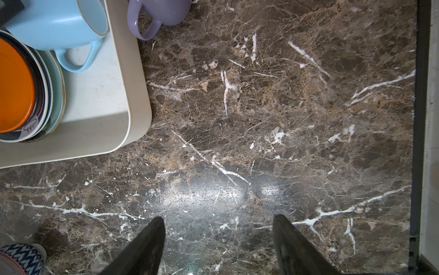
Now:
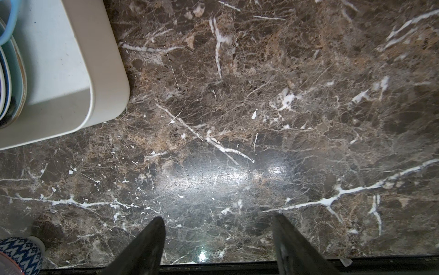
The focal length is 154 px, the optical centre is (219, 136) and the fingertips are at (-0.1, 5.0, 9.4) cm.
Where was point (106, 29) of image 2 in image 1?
[140, 72]
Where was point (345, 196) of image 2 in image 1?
[325, 217]
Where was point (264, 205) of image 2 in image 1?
[257, 222]
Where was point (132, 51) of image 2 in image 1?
[157, 88]
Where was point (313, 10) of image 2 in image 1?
[298, 73]
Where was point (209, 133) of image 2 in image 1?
[214, 157]
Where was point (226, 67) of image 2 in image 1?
[232, 107]
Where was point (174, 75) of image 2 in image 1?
[189, 109]
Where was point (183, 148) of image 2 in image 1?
[191, 169]
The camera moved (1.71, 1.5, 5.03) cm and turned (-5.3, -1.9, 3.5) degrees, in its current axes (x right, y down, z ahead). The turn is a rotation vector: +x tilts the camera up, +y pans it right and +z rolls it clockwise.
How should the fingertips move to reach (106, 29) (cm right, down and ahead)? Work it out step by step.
Same point in image 1: (140, 72)
Lens distortion: small
With the camera's turn undone = (140, 72) rotated by (5.3, 1.9, -3.5) degrees = (139, 61)
Disparity in x = 139 - 106 = 33 px
Pixels from centre = 139 - 219 = -80 px
Depth = (focal length × move right - pixels from centre × move ahead) / disparity = (154 × 1.71 - (-80) × 5.03) / 33 = (263.34 - (-402.4)) / 33 = 665.74 / 33 = 20.2 cm
Right of the camera ≈ -14.9 cm
Down from the camera ≈ -13.2 cm
From the fingertips = (right, down, depth) - fingertips = (-14.9, -13.2, 20.2) - (-0.1, 5.0, 9.4) = (-14.8, -18.2, 10.8) cm
Would closing now pinch that exact spot? no
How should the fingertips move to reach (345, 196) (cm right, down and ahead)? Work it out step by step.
Same point in image 1: (325, 217)
Lens distortion: small
With the camera's turn undone = (325, 217) rotated by (5.3, 1.9, -3.5) degrees = (332, 195)
Disparity in x = 332 - 345 = -13 px
Pixels from centre = 332 - 219 = 113 px
Depth = (focal length × move right - pixels from centre × move ahead) / disparity = (154 × 1.71 - 113 × 5.03) / (-13) = (263.34 - 568.39) / (-13) = -305.05 / (-13) = 23.5 cm
Right of the camera ≈ 19.3 cm
Down from the camera ≈ 8.6 cm
From the fingertips = (right, down, depth) - fingertips = (19.3, 8.6, 23.5) - (-0.1, 5.0, 9.4) = (19.4, 3.6, 14.1) cm
Would closing now pinch that exact spot? no
